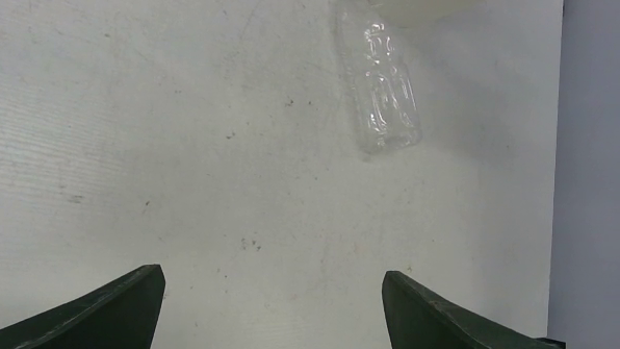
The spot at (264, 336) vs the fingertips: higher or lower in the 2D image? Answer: Lower.
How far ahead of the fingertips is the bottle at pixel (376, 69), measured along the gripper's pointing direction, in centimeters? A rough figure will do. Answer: 38 cm.
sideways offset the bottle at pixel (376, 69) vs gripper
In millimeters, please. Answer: Right 110 mm.
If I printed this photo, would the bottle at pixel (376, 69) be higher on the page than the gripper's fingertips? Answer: Yes.
